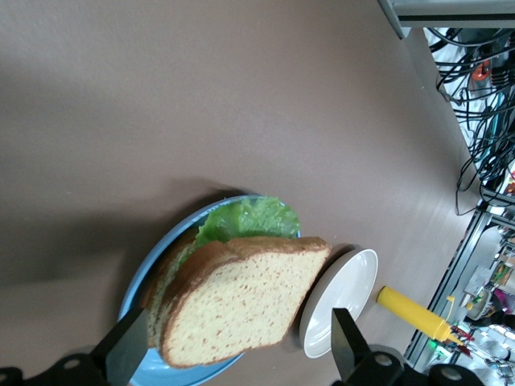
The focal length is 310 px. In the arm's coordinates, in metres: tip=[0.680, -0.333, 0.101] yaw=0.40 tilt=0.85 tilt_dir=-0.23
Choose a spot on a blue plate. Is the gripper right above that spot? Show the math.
Blue plate: pixel (153, 373)
Going straight down, the gripper lands at: (189, 266)
Offset right in the picture: about -0.034 m
Offset up in the picture: about -0.131 m
Picture right, in the arm's axes = (cos(yaw), sin(yaw)) = (cos(0.40), sin(0.40)) = (0.921, 0.389)
Picture up, in the arm's axes = (-sin(yaw), cos(yaw)) = (-0.389, 0.921)
Move = offset right * picture right + offset up * picture up = -0.034 * (0.921, 0.389) + (-0.131) * (-0.389, 0.921) = (0.020, -0.134) m
Target = tip + move = (0.680, -0.333) + (0.020, -0.134) = (0.700, -0.467) m
Distance to move = sqrt(0.020^2 + (-0.134)^2) = 0.135 m
Lined up (within 0.02 m)? 0.135 >= 0.02, so no
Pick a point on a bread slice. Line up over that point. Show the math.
Bread slice: pixel (233, 299)
Going straight down, the gripper lands at: (189, 266)
Offset right in the picture: about 0.024 m
Offset up in the picture: about -0.043 m
Picture right, in the arm's axes = (cos(yaw), sin(yaw)) = (cos(0.40), sin(0.40)) = (0.921, 0.389)
Picture up, in the arm's axes = (-sin(yaw), cos(yaw)) = (-0.389, 0.921)
Move = offset right * picture right + offset up * picture up = 0.024 * (0.921, 0.389) + (-0.043) * (-0.389, 0.921) = (0.039, -0.030) m
Target = tip + move = (0.680, -0.333) + (0.039, -0.030) = (0.719, -0.363) m
Distance to move = sqrt(0.039^2 + (-0.030)^2) = 0.049 m
Already lined up (within 0.02 m)? 0.049 >= 0.02, so no
